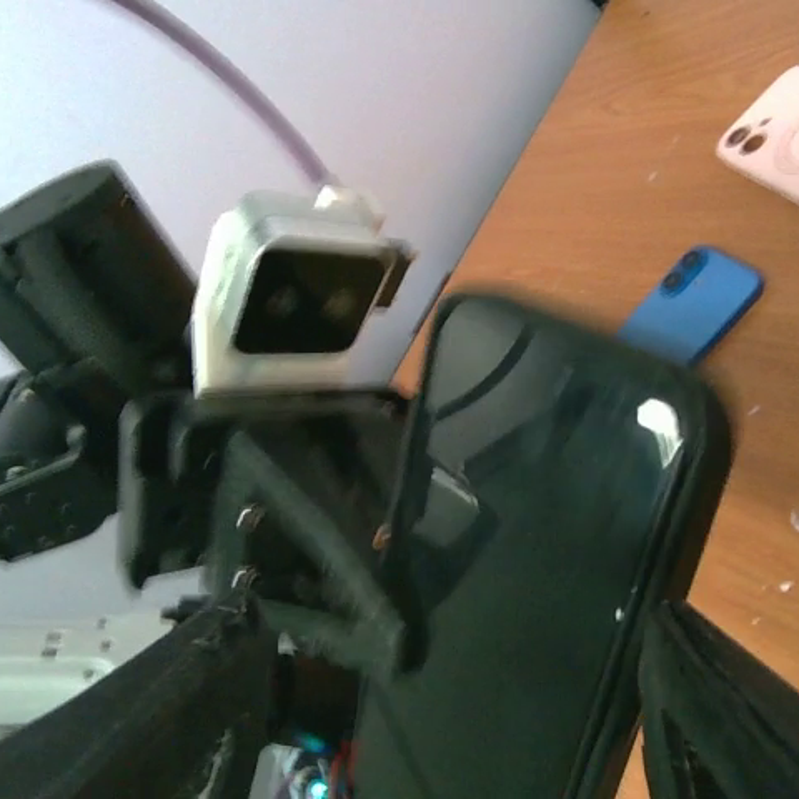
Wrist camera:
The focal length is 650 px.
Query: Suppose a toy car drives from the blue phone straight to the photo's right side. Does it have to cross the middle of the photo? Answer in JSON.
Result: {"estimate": "no"}
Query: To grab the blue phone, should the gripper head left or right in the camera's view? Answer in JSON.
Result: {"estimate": "right"}
